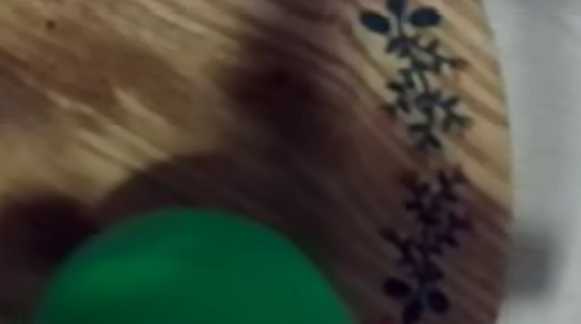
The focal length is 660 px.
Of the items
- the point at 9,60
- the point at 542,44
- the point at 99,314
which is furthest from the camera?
the point at 542,44

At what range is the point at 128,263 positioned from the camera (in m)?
0.110

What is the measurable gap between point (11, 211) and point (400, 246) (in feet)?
0.299

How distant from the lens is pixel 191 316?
107mm

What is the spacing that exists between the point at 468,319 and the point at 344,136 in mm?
56

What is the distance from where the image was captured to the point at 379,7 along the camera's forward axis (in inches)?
5.66

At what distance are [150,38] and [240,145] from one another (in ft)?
0.102

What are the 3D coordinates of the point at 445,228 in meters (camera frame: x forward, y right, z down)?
(0.154, 0.037, 0.015)

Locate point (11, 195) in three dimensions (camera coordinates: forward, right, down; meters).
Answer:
(0.141, -0.063, 0.007)

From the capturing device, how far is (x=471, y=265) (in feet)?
0.512

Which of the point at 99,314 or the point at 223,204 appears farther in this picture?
the point at 223,204

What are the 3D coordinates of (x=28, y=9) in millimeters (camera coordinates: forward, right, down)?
(134, -57, -35)

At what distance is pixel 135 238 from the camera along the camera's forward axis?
0.113m

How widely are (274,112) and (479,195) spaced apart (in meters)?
0.053

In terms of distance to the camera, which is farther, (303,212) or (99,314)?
(303,212)

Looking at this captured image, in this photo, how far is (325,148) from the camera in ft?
0.490

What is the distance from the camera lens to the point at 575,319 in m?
0.174

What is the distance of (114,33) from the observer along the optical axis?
139mm

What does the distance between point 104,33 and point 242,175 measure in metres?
0.044

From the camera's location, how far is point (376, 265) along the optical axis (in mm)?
154

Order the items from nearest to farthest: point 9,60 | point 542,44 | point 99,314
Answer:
point 99,314 < point 9,60 < point 542,44

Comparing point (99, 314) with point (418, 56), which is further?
point (418, 56)

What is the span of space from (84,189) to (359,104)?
0.212ft
